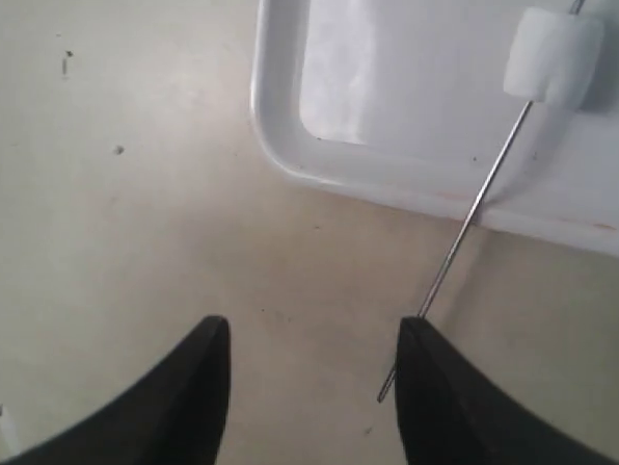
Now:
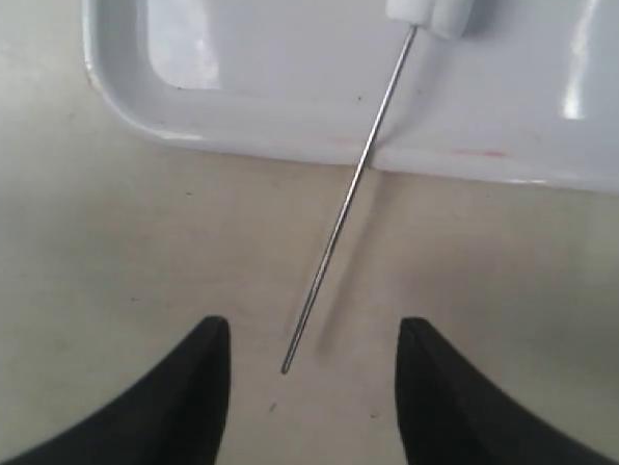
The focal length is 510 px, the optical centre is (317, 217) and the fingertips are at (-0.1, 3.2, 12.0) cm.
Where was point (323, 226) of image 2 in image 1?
[428, 272]
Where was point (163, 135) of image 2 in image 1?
[302, 178]
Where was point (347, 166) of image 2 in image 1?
[455, 221]
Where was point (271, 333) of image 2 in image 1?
[374, 363]
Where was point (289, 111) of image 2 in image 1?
[409, 166]
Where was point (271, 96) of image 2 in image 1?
[396, 151]
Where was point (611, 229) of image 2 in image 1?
out of view
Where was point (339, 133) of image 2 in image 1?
[452, 190]
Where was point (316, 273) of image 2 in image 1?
[418, 312]
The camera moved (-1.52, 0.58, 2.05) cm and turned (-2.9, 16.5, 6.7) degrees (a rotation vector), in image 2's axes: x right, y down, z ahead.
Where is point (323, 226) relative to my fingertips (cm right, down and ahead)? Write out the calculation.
In image 1: (428, 272)
Lens distortion: small
Corrected for the turn = (428, 272) rotated by (2.9, -16.5, -6.7) degrees = (284, 241)
Parallax in x = 284 − 323 = -39 px
Pixels from centre = 284 − 317 = -33 px
Depth = (focal length × move right − pixels from centre × move ahead) ÷ parallax = (510 × (-1.52) − (-33) × 2.05) ÷ (-39) = (-775.2 − (-67.65)) ÷ (-39) = -707.55 ÷ (-39) = 18.1 cm
Right of the camera = (x − centre x) × depth ÷ focal length = (323 − 317) × 18.1 ÷ 510 = 0.2 cm
Down from the camera = (y − centre y) × depth ÷ focal length = (226 − 217) × 18.1 ÷ 510 = 0.3 cm
From the fingertips = (right, down, depth) − fingertips = (0.2, 0.3, 18.1) − (-0.1, 3.2, 12.0) = (0.3, -2.9, 6.1) cm
If I closed now, would that point be between the fingertips? no
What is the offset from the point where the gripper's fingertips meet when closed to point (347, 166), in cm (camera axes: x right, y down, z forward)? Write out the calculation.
In image 1: (455, 221)
Lens distortion: small
Corrected for the turn = (455, 221) rotated by (2.9, -16.5, -6.7) degrees = (303, 188)
Parallax in x = 303 − 347 = -44 px
Pixels from centre = 303 − 317 = -14 px
Depth = (focal length × move right − pixels from centre × move ahead) ÷ parallax = (510 × (-1.52) − (-14) × 2.05) ÷ (-44) = (-775.2 − (-28.7)) ÷ (-44) = -746.5 ÷ (-44) = 17.0 cm
Right of the camera = (x − centre x) × depth ÷ focal length = (347 − 317) × 17.0 ÷ 510 = 1.0 cm
Down from the camera = (y − centre y) × depth ÷ focal length = (166 − 217) × 17.0 ÷ 510 = -1.7 cm
From the fingertips = (right, down, depth) − fingertips = (1.0, -1.7, 17.0) − (-0.1, 3.2, 12.0) = (1.1, -4.9, 5.0) cm
If I closed now, would that point be between the fingertips? no
